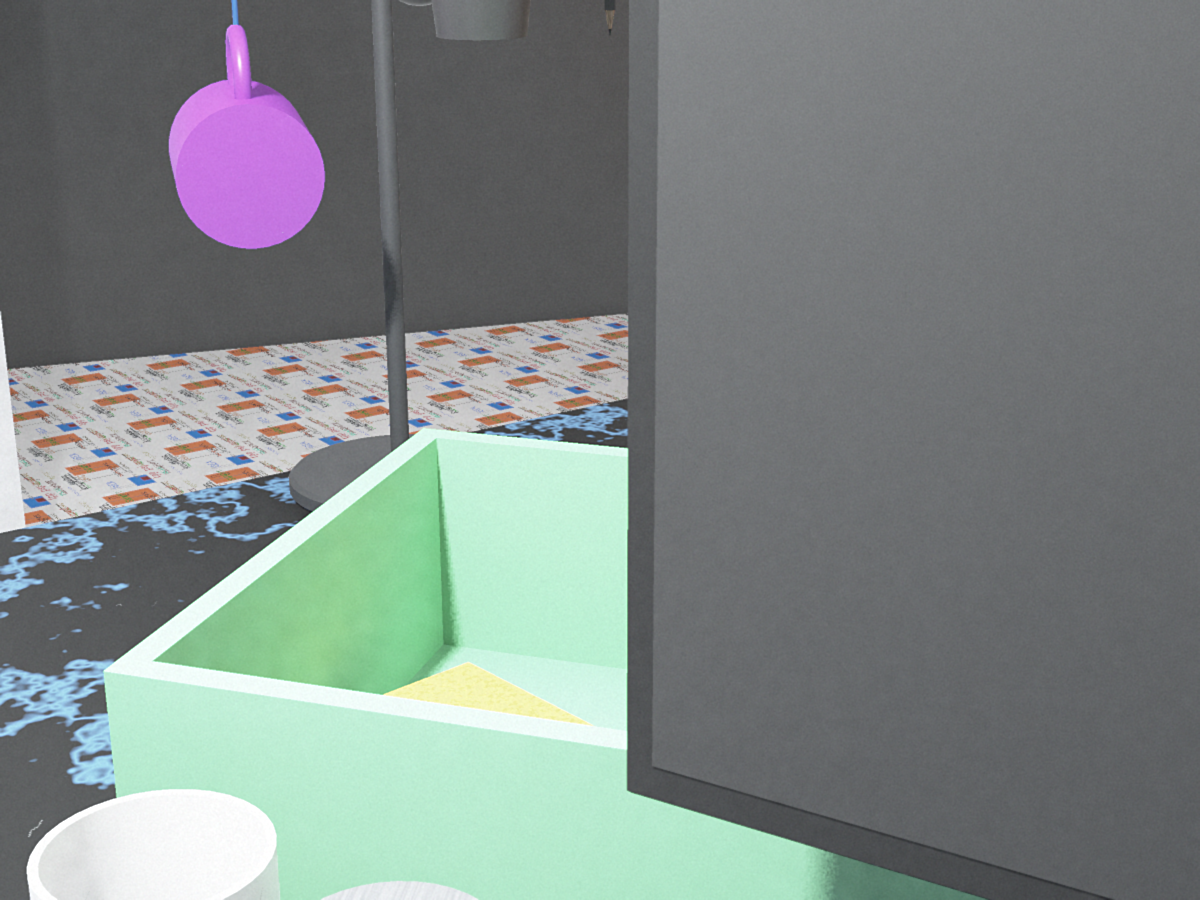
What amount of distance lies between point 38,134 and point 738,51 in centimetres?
333.3

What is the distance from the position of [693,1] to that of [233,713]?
0.320 meters

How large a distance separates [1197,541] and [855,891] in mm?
211

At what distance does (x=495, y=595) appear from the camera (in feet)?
2.974

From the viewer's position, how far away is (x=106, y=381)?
3.534 metres

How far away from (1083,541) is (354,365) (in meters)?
3.294

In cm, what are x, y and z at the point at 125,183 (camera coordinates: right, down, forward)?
(-98.8, -55.5, 358.6)

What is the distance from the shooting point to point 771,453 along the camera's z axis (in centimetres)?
45.6

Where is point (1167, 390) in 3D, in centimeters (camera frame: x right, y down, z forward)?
(13.1, -1.4, 39.7)

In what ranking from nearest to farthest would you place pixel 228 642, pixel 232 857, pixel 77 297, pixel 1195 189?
pixel 1195 189 < pixel 232 857 < pixel 228 642 < pixel 77 297

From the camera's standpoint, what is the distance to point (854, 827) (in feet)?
1.563

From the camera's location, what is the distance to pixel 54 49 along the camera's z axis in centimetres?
346.1

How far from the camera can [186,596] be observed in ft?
3.262

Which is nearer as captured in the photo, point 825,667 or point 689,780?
point 825,667

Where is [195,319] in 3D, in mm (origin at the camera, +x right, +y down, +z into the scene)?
(-874, -282, 3722)

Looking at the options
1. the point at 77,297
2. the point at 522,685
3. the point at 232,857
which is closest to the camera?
the point at 232,857

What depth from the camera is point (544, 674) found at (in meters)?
0.891

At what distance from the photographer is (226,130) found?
95.4 centimetres

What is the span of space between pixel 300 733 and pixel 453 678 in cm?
19.4

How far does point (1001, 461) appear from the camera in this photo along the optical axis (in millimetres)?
423

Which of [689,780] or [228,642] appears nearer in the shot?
[689,780]

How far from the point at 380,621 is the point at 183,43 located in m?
2.948

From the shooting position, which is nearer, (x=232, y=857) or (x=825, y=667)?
(x=825, y=667)
